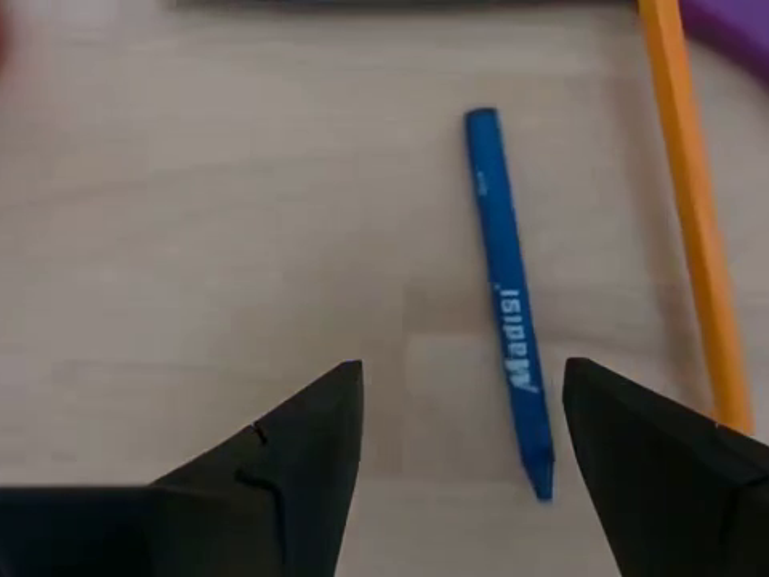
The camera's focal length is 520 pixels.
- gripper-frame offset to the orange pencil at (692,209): Right by 0.05 meters, then up by 0.03 meters, then forward by 0.01 meters
